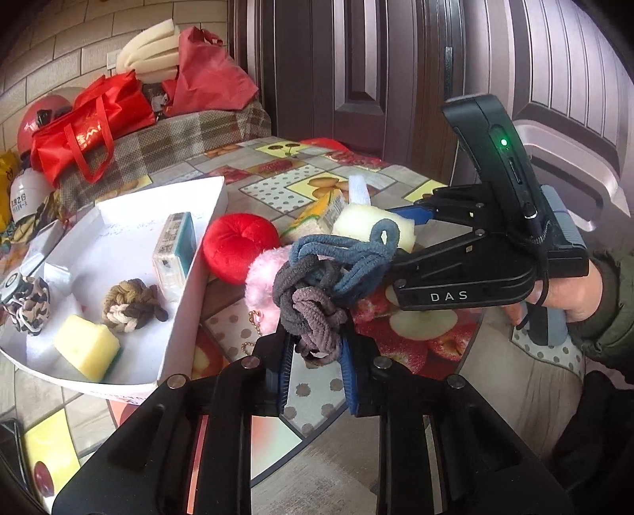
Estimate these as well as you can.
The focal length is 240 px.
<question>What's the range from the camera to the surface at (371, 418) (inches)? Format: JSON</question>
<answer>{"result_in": 4.8}</answer>
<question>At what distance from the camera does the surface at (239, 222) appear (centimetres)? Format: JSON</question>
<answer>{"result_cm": 20.2}</answer>
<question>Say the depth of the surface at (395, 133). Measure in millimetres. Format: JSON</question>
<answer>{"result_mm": 658}</answer>
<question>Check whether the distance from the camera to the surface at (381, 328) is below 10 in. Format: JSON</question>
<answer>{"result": true}</answer>
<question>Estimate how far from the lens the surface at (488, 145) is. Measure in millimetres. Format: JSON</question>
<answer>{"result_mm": 75}</answer>
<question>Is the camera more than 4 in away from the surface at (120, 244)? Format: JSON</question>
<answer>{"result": true}</answer>
